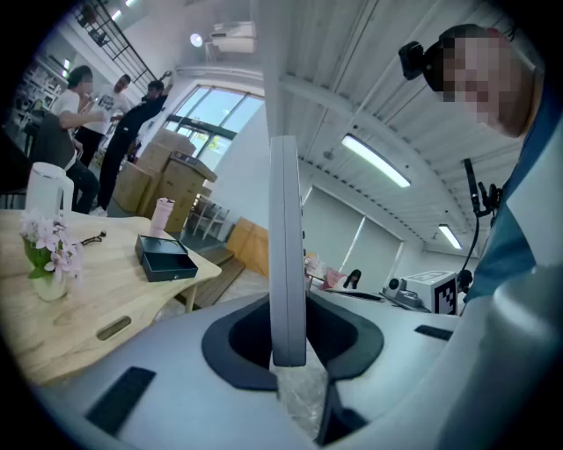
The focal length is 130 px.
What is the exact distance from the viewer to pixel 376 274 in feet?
11.08

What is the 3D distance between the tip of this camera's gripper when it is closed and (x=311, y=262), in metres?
2.45

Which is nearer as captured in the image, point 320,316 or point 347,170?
point 320,316

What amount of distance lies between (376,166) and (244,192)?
279.4 cm

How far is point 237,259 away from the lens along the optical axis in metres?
2.95

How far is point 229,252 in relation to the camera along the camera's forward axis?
2.76 meters

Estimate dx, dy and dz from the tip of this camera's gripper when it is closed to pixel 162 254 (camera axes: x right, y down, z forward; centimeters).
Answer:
(-60.2, 8.8, 39.1)

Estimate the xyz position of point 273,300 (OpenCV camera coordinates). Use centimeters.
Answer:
(-0.8, 4.5, 7.3)

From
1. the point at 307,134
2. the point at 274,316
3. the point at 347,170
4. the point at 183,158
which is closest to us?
the point at 274,316

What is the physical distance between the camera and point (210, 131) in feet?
11.64

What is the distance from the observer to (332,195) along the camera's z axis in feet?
10.95

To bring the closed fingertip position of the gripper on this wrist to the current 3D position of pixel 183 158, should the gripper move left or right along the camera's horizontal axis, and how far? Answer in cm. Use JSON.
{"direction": "left", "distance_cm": 167.8}

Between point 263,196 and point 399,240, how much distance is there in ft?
14.12

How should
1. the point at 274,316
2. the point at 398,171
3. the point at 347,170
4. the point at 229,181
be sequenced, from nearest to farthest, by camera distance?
the point at 274,316
the point at 398,171
the point at 347,170
the point at 229,181

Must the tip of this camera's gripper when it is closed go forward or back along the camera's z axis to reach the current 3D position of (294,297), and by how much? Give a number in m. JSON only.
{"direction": "back", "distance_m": 0.037}

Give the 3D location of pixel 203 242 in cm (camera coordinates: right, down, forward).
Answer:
(-156.2, 32.5, 229.9)

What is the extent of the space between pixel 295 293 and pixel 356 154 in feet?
8.98

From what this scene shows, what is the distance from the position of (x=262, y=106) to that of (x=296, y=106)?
2.42 meters

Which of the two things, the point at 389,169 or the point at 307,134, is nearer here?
the point at 389,169

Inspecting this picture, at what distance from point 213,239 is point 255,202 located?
4.292ft

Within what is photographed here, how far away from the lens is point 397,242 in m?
3.43

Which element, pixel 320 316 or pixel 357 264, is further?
pixel 357 264

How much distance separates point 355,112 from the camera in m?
1.17

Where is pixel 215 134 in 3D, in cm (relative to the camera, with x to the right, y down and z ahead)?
(-228.2, -299.1, 358.0)

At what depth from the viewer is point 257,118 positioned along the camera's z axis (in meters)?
3.22

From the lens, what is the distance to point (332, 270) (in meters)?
3.05

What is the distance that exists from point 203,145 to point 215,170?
143.6cm
